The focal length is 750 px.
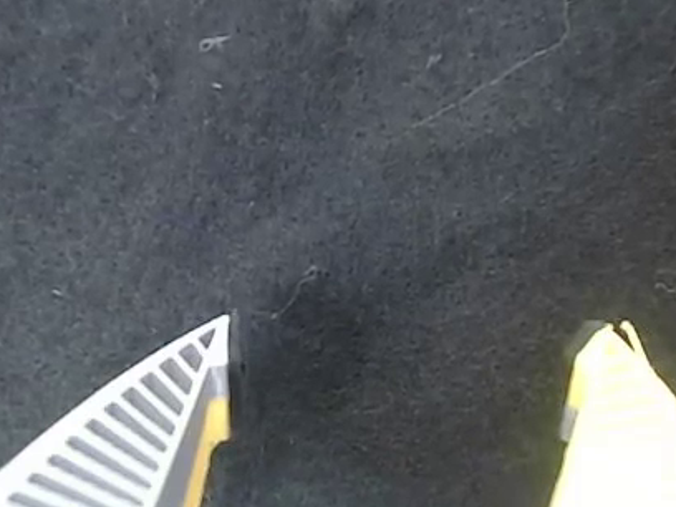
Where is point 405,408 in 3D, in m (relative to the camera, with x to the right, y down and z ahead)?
(0.013, 0.029, 0.142)

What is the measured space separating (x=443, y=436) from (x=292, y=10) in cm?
8.4

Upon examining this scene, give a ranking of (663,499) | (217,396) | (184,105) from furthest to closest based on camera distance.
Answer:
1. (184,105)
2. (217,396)
3. (663,499)

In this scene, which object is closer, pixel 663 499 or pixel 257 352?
pixel 663 499

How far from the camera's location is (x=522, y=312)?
142mm

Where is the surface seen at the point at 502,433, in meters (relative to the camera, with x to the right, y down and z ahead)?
(0.031, 0.034, 0.143)

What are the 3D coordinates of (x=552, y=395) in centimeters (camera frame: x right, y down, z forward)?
(4.0, 2.6, 14.3)

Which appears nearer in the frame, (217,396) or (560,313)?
(217,396)

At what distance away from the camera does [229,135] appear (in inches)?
5.41

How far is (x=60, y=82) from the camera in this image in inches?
5.34

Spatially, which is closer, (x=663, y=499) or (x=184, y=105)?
(x=663, y=499)

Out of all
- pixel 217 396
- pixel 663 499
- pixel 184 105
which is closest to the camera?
pixel 663 499

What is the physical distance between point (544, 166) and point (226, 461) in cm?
8.1

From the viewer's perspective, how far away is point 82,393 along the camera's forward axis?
139mm

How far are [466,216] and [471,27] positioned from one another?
0.113 feet

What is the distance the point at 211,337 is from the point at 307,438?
1.24 inches

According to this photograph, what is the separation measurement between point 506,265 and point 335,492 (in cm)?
5.3

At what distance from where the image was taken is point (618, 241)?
0.463 feet

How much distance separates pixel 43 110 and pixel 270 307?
0.056m

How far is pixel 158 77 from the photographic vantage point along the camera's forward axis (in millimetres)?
136

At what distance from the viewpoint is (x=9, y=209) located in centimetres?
13.7

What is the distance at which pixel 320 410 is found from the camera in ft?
0.465

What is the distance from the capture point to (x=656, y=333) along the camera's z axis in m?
0.143
